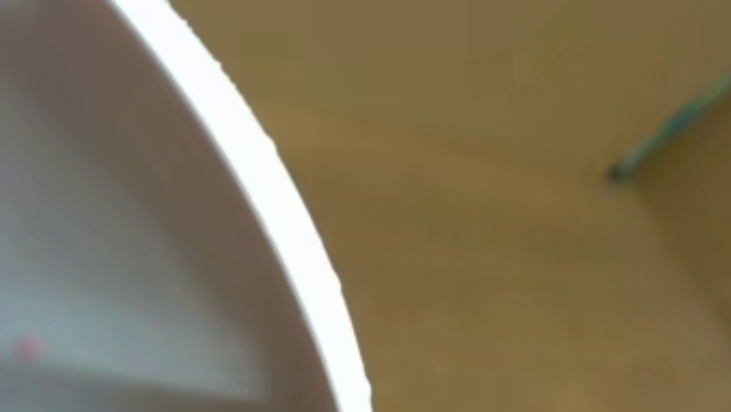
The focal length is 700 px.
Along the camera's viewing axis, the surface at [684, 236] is 82.8 cm out.
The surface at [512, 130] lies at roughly 73.8 cm from the camera.
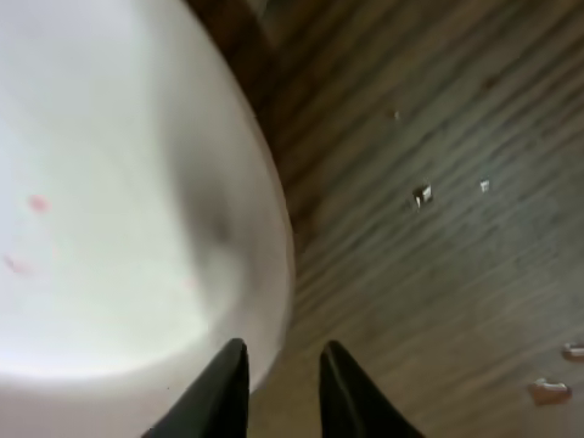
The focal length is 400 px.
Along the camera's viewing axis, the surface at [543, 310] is 11.8 cm out.
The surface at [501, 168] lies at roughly 9.3 cm from the camera.
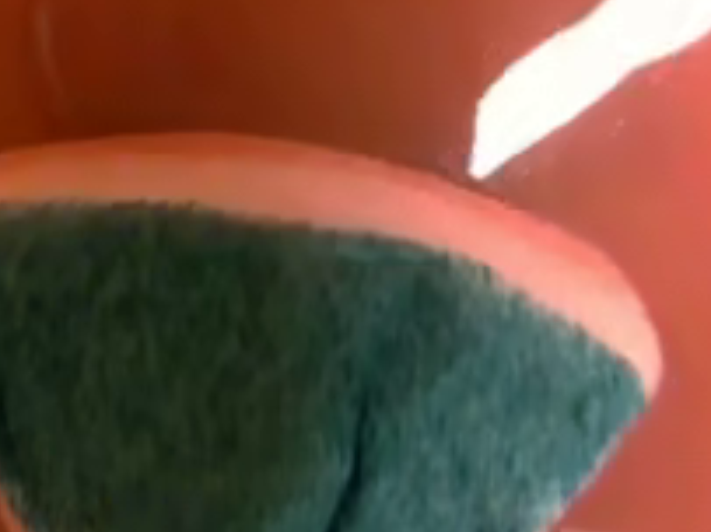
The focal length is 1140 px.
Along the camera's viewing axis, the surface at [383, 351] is 8.2 cm out.
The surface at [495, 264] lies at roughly 8.5 cm from the camera.
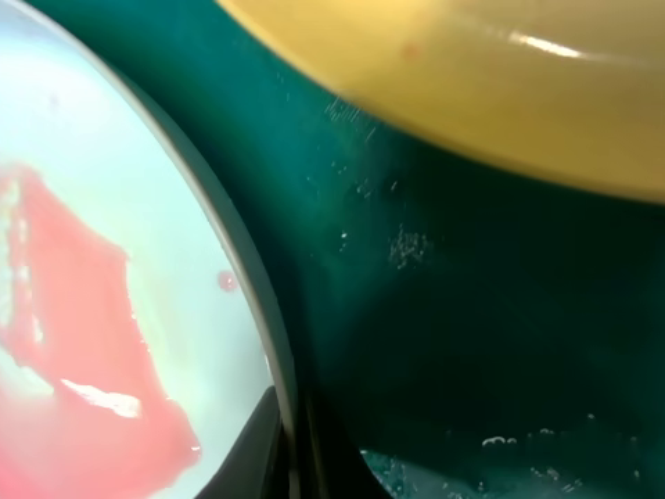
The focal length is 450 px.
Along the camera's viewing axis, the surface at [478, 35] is 7.3 cm out.
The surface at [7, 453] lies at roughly 13.9 cm from the camera.
